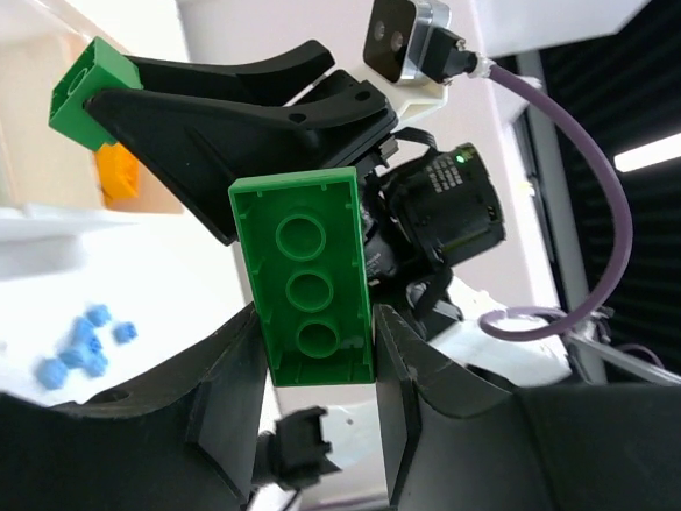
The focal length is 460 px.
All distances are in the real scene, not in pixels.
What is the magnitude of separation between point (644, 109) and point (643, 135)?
0.168m

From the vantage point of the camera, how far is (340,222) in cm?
11.9

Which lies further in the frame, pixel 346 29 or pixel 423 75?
pixel 346 29

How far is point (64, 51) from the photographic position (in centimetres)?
31.1

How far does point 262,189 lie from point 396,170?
187 mm

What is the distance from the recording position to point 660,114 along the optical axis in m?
2.780

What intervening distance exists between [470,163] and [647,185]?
343.2cm

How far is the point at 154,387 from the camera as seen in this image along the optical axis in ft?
0.262

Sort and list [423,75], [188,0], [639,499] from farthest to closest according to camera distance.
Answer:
[188,0], [423,75], [639,499]

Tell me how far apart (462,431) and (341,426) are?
53.0 centimetres

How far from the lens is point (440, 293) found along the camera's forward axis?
329 millimetres

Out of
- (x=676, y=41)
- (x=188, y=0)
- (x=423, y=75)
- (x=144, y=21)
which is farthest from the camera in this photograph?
(x=676, y=41)

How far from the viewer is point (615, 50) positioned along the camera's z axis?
2982 mm

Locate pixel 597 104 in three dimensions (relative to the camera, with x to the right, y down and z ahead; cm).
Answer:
(187.8, -110.4, 328.6)

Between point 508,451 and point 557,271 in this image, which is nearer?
point 508,451

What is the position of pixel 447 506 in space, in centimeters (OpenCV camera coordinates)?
(1.4, 3.4, 6.0)

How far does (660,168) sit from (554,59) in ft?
4.119

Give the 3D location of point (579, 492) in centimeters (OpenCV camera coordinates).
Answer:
(1.6, 1.6, 3.0)

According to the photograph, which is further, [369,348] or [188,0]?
[188,0]

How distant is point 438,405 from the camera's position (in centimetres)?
6.7

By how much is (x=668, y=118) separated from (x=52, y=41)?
10.968 feet

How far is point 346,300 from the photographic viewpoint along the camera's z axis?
0.129 m

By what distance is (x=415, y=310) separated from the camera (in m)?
0.323
